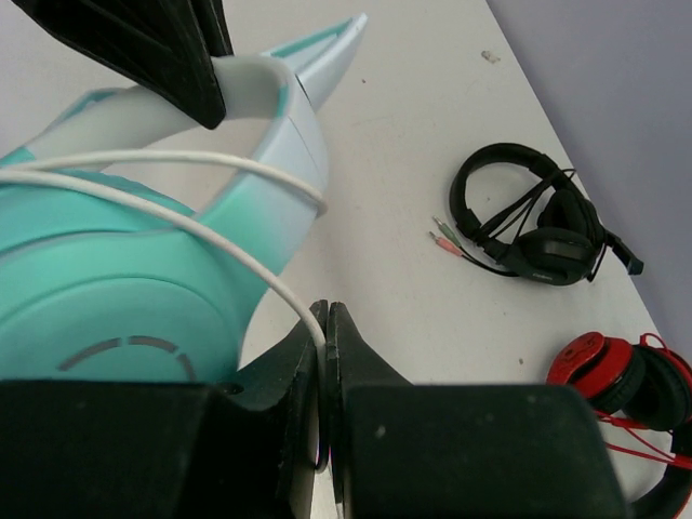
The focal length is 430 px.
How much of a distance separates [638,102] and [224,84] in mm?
553

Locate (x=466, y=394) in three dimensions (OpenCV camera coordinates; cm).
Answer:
(1.0, 1.0, 3.3)

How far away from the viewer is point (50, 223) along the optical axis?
0.293 feet

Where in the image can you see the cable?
[163,156]

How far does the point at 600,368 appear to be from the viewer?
0.410 metres

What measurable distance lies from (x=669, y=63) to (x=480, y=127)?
0.219 metres

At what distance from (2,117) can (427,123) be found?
48.4cm

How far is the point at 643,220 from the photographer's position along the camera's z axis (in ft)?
1.788

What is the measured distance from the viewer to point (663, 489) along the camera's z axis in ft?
1.424

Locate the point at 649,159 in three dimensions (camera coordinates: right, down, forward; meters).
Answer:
(0.380, -0.133, 0.525)

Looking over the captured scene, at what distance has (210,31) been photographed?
0.592ft

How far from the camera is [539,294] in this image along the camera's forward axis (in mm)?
514

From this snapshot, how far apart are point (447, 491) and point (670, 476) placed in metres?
0.569

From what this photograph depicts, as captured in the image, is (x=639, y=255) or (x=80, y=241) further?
(x=639, y=255)

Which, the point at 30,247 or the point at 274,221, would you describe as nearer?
the point at 30,247

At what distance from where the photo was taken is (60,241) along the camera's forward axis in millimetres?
85

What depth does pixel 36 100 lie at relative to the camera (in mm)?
442

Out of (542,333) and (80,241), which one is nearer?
(80,241)
